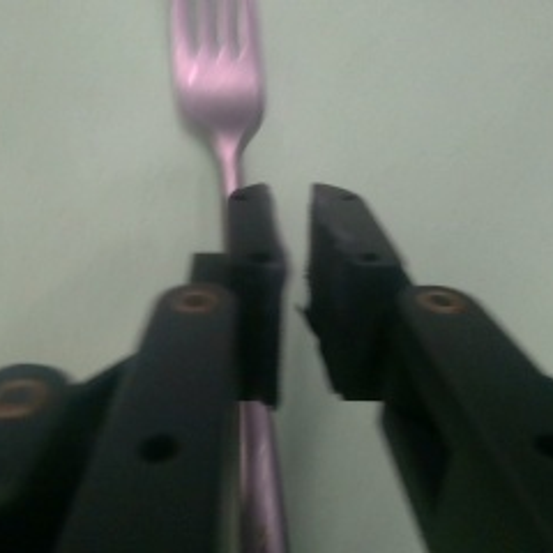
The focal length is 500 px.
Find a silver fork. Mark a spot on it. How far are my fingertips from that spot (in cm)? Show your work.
Where the fingertips would meet: pixel (278, 255), depth ≈ 10.8 cm
Silver fork: pixel (217, 54), depth ≈ 14.0 cm
Forward = object depth - fingertip depth = 14.0 - 10.8 = 3.2 cm
Right of the fingertips ≈ -1.5 cm
Down from the fingertips ≈ -5.8 cm
Straight-line distance = sqrt(forward^2 + right^2 + down^2) = sqrt(3.2^2 + (-1.5)^2 + (-5.8)^2) = 6.8 cm
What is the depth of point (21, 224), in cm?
12.7
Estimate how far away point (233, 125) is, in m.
0.138
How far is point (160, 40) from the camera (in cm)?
13.9
